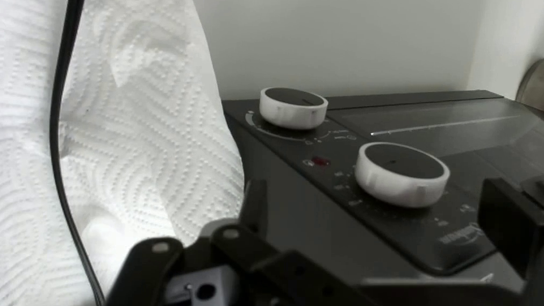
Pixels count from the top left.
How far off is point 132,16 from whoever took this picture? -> I'd estimate 217 mm.
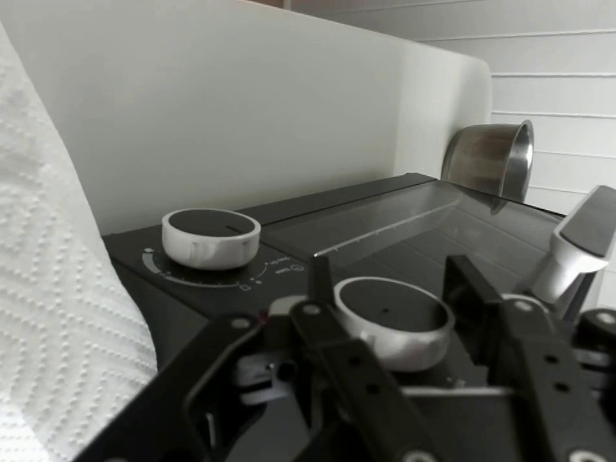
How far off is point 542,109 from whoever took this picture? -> I'd estimate 938 mm.
